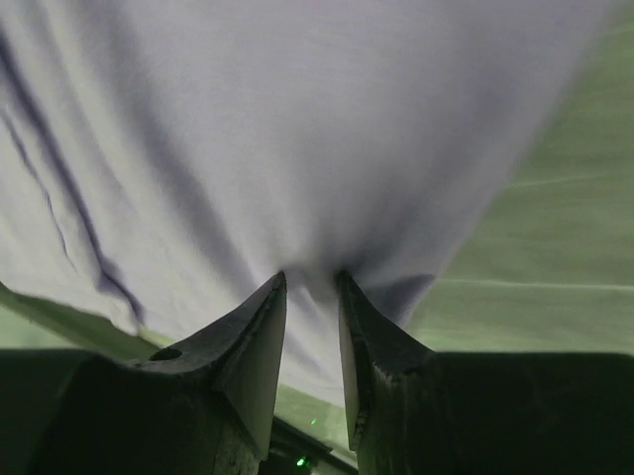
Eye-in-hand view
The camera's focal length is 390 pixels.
range to the spot at pixel (503, 321) ... 0.138 meters
depth gap the spot at pixel (187, 262) vs the spot at pixel (571, 107) ... 0.103 meters
depth at the spot at pixel (422, 43) ... 0.080 meters
estimated depth of the spot at pixel (602, 152) ... 0.083 meters
the spot at pixel (253, 456) distance to camera ... 0.090 meters
the spot at pixel (579, 173) depth (from camera) ... 0.088 meters
measured distance the spot at pixel (503, 321) to the spot at pixel (579, 173) ... 0.068 meters
